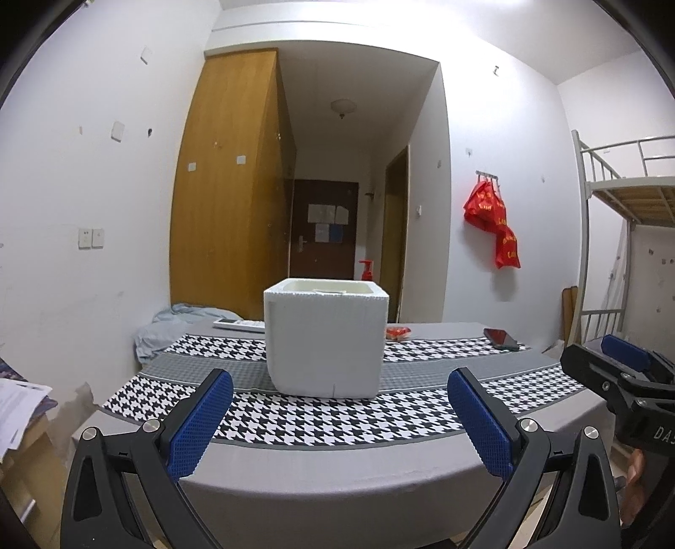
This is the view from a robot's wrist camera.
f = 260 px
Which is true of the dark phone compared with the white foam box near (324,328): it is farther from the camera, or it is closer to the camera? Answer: farther
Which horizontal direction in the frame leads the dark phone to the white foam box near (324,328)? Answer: left
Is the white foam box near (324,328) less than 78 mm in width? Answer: no
